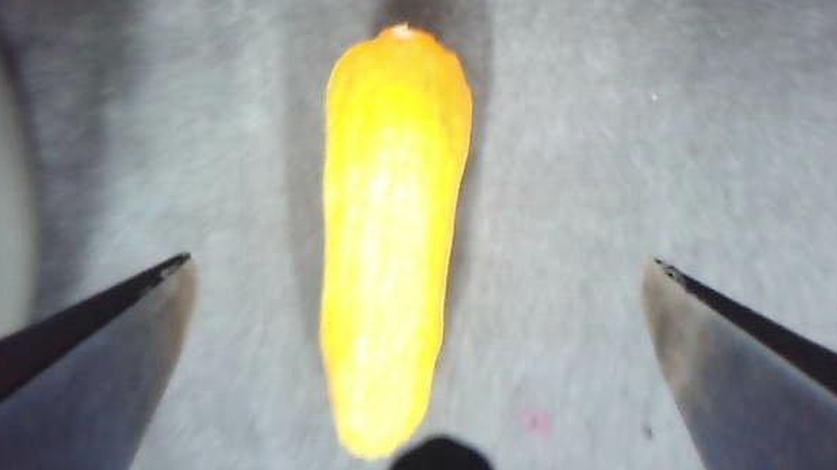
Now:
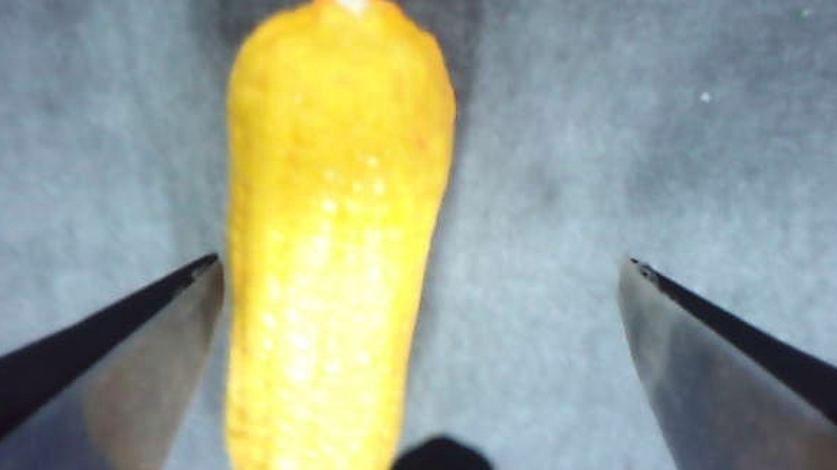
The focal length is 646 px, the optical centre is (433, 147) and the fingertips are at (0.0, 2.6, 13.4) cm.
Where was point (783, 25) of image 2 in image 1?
[705, 42]
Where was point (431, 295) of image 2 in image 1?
[465, 249]
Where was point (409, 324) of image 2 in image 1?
[443, 248]
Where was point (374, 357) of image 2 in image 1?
[418, 264]
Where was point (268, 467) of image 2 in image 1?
[347, 350]
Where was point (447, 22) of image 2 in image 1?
[470, 49]
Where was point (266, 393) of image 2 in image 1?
[348, 290]
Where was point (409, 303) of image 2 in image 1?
[442, 231]
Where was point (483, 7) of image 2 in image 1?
[494, 38]
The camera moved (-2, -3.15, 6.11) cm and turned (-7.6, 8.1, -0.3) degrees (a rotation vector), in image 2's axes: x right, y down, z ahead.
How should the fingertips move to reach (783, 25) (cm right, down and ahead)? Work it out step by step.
Same point in image 1: (705, 42)
Lens distortion: small
Without the rotation = (705, 42) rotated by (7.6, -8.1, 0.3) degrees = (610, -40)
Disparity in x = 610 − 783 = -173 px
Pixels from centre = 610 − 433 = 177 px
Depth = (focal length × move right − pixels from centre × move ahead) / disparity = (646 × (-2) − 177 × 6.11) / (-173) = (-1292 − 1081.47) / (-173) = -2373.47 / (-173) = 13.7 cm
Right of the camera = (x − centre x) × depth / focal length = (783 − 433) × 13.7 / 646 = 7.4 cm
Down from the camera = (y − centre y) × depth / focal length = (25 − 147) × 13.7 / 646 = -2.6 cm
Offset = (right, down, depth) − fingertips = (7.4, -2.6, 13.7) − (0.0, 2.6, 13.4) = (7.4, -5.2, 0.3) cm
If I closed now, would that point be between the fingertips? no
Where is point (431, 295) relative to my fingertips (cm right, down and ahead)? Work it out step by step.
Same point in image 1: (465, 249)
Lens distortion: small
Without the rotation = (465, 249) rotated by (7.6, -8.1, 0.3) degrees = (373, 162)
Disparity in y = 162 − 295 = -133 px
Pixels from centre = 162 − 147 = 15 px
Depth = (focal length × move down − pixels from centre × move ahead) / disparity = (646 × (-3.15) − 15 × 6.11) / (-133) = (-2034.9 − 91.65) / (-133) = -2126.55 / (-133) = 16.0 cm
Right of the camera = (x − centre x) × depth / focal length = (431 − 433) × 16.0 / 646 = 0.0 cm
Down from the camera = (y − centre y) × depth / focal length = (295 − 147) × 16.0 / 646 = 3.7 cm
Offset = (right, down, depth) − fingertips = (0.0, 3.7, 16.0) − (0.0, 2.6, 13.4) = (0.0, 1.1, 2.6) cm
If I closed now, would that point be between the fingertips? no
